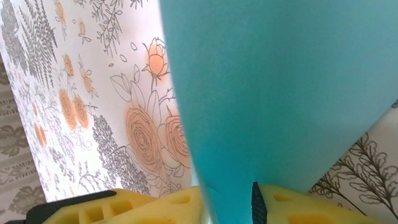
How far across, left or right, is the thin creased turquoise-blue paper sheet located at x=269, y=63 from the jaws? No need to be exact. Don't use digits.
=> one centimetre right
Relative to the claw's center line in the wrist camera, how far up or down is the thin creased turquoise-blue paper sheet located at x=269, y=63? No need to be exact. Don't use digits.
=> four centimetres up
